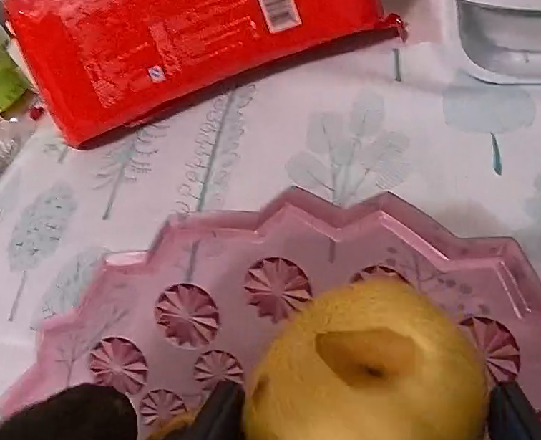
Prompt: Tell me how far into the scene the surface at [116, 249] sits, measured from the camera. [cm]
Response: 29.2

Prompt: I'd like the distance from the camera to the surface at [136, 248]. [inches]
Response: 11.2

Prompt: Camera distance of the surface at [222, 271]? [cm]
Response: 18.2

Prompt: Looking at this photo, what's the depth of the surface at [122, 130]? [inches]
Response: 14.7

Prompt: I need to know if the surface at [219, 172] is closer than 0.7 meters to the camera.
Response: yes

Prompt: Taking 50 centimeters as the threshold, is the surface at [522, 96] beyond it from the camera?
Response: no

